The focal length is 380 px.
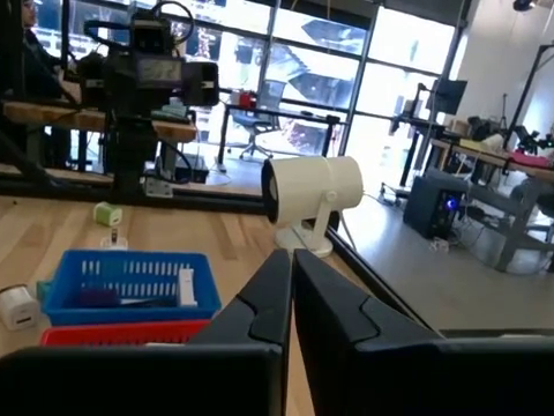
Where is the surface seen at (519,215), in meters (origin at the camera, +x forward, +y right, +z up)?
(2.932, 1.853, -0.057)

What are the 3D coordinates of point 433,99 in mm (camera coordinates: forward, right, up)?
(3594, 1472, 1019)

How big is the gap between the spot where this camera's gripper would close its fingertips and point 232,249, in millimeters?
502

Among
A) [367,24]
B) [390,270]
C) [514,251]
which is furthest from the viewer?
[367,24]

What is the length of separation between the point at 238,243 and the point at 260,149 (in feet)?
11.87

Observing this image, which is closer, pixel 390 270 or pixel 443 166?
pixel 390 270

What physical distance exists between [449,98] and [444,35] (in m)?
1.42

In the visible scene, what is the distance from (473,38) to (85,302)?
5114 millimetres

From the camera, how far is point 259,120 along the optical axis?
13.702 ft

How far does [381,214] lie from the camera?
12.390ft

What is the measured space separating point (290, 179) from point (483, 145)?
10.696 feet

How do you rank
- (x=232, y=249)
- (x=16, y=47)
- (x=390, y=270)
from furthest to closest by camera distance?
(x=390, y=270)
(x=16, y=47)
(x=232, y=249)

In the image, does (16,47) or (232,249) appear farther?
(16,47)

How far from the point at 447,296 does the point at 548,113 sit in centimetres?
234.7

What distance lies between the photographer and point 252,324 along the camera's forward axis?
0.06 metres

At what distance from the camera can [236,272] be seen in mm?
536

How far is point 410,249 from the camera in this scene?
3.06 metres

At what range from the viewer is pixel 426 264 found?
2821mm

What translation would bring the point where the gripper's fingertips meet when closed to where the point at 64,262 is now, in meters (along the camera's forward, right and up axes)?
(0.259, -0.220, -0.037)

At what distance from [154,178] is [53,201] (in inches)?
7.21

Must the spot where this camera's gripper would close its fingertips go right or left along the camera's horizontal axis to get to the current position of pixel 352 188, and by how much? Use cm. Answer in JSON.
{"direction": "right", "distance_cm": 11.7}

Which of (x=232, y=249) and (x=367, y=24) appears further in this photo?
(x=367, y=24)

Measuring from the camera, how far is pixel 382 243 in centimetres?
304.6

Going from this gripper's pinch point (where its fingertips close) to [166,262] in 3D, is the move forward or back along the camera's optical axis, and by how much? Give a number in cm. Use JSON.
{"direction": "forward", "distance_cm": 31.5}

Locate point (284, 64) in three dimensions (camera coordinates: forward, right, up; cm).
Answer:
(419.0, 7.9, 160.2)

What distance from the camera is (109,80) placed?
0.47m

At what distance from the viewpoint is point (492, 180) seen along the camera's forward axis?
3.33 metres
